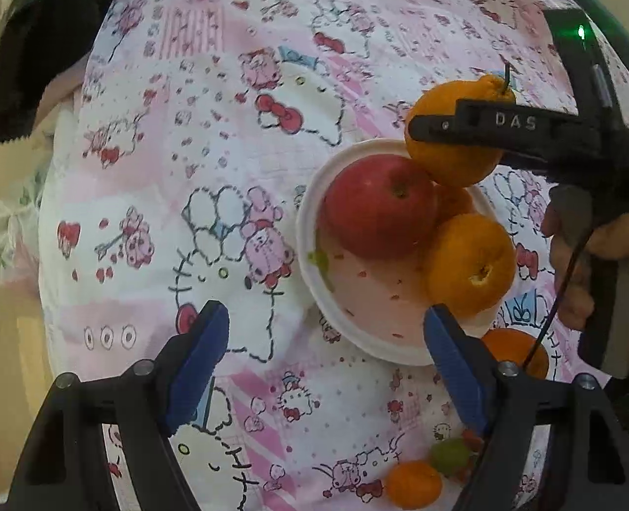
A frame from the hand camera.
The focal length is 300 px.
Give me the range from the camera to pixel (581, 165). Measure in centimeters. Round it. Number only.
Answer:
10
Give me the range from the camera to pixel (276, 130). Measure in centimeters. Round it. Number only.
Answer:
27
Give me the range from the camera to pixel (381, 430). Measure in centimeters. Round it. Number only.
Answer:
21
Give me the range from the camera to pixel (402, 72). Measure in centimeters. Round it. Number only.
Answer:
32
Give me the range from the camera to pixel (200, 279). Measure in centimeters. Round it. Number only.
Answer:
22
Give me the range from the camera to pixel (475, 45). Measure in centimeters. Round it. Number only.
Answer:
36
